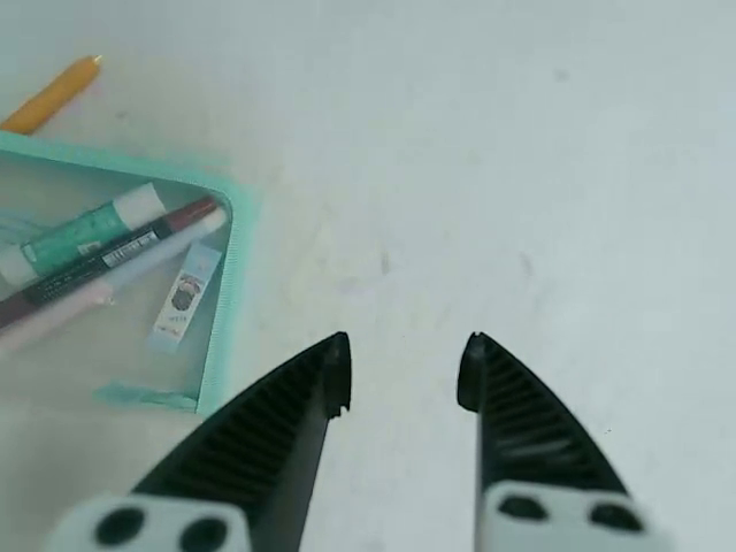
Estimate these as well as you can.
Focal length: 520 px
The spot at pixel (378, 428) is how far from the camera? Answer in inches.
12 in.
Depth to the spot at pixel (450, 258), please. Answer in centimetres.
30 cm.
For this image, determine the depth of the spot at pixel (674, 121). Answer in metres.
0.32 m.
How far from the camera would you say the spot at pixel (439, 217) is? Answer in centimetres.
30 cm.
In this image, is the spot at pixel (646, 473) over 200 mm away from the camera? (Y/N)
Y.
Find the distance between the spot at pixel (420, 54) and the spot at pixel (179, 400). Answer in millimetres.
240 mm.
